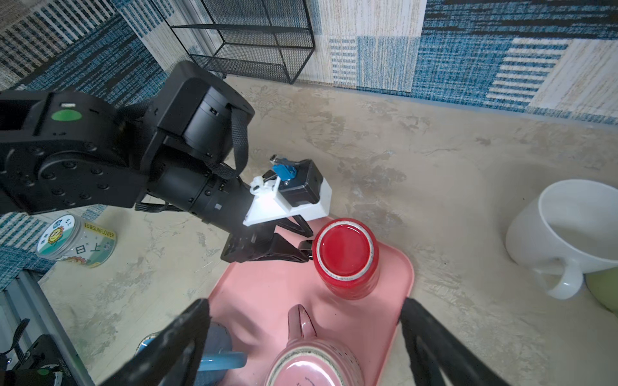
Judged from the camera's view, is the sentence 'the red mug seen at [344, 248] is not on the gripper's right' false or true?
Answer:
False
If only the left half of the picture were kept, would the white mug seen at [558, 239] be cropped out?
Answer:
Yes
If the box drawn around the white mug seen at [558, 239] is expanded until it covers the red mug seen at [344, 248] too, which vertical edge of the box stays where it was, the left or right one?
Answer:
Right
